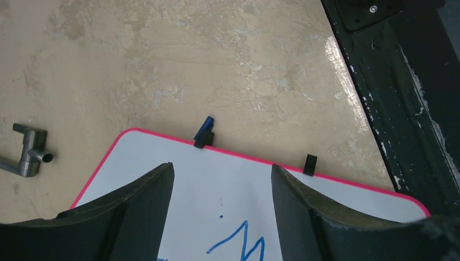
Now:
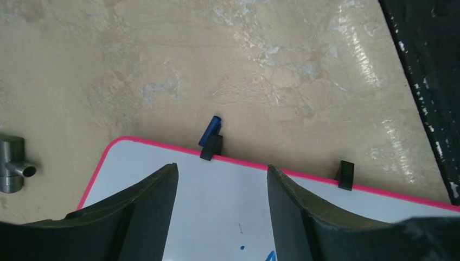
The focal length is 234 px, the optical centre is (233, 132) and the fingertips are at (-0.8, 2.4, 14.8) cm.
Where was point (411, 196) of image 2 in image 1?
[363, 184]
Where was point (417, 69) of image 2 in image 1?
[364, 86]
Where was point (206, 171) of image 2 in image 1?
[198, 157]
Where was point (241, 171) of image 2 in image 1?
[227, 158]
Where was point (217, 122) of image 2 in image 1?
[210, 122]
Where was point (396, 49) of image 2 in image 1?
[348, 70]
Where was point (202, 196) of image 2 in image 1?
[192, 175]
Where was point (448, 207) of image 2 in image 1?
[394, 194]
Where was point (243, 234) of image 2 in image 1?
[223, 206]
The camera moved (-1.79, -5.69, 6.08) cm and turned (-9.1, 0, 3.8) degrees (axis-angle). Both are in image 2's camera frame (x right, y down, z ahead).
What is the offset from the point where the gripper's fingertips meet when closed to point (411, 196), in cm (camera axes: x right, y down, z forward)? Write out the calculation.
In image 1: (363, 184)
Lens distortion: small
Without the rotation = (363, 184) rotated by (9.1, 0, -3.8) degrees = (362, 138)
Disparity in y = 138 - 196 = -58 px
Pixels from centre = 138 - 132 = 6 px
Depth = (focal length * move down - pixels from centre * move ahead) / disparity = (234 * (-5.69) - 6 * 6.08) / (-58) = (-1331.46 - 36.48) / (-58) = -1367.94 / (-58) = 23.6 cm
Right of the camera ~ 18.2 cm
Down from the camera ~ 6.5 cm
Offset = (right, down, depth) - fingertips = (18.2, 6.5, 23.6) - (-0.8, 2.4, 14.8) = (19.0, 4.1, 8.8) cm
Between the fingers? no
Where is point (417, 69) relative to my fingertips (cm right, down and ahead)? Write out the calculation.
In image 1: (364, 86)
Lens distortion: small
Without the rotation = (364, 86) rotated by (9.1, 0, -3.8) degrees = (366, 37)
Disparity in x = 366 - 417 = -51 px
Pixels from centre = 366 - 233 = 133 px
Depth = (focal length * move right - pixels from centre * move ahead) / disparity = (234 * (-1.79) - 133 * 6.08) / (-51) = (-418.86 - 808.64) / (-51) = -1227.5 / (-51) = 24.1 cm
Right of the camera ~ 19.3 cm
Down from the camera ~ -6.6 cm
Offset = (right, down, depth) - fingertips = (19.3, -6.6, 24.1) - (-0.8, 2.4, 14.8) = (20.1, -9.0, 9.3) cm
Between the fingers? no
